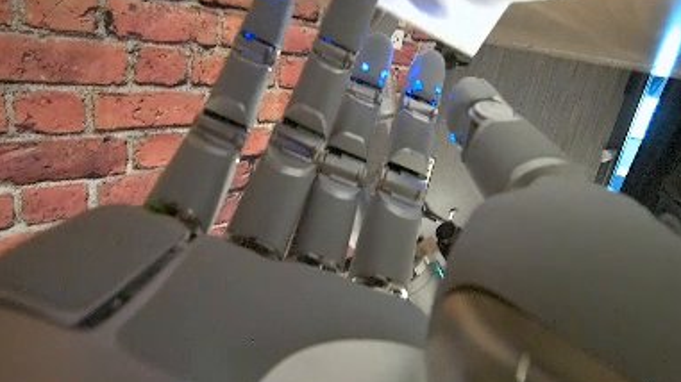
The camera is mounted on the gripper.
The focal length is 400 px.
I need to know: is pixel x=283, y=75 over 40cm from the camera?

yes

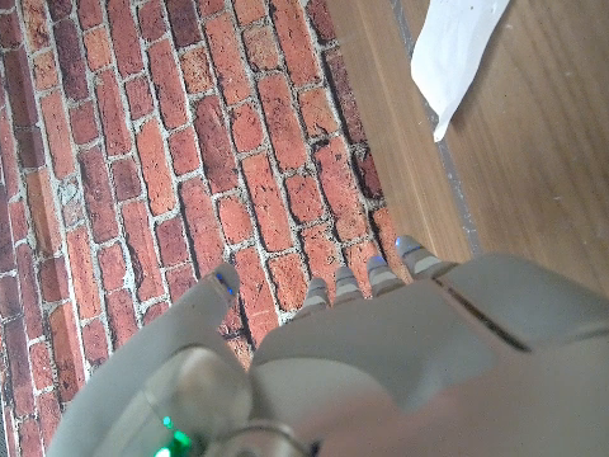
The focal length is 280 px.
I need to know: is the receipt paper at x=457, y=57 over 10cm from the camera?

yes

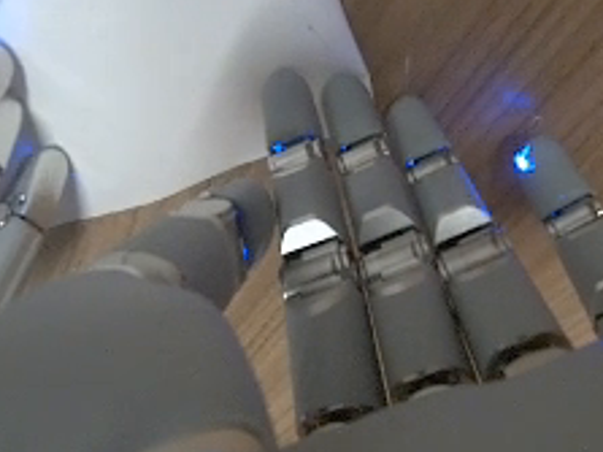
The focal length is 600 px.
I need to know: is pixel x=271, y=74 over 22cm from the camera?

no

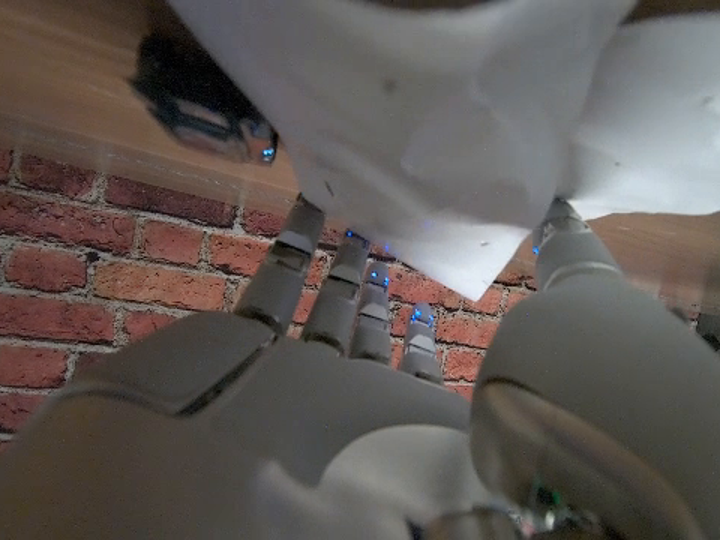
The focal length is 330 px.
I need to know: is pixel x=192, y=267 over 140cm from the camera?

no

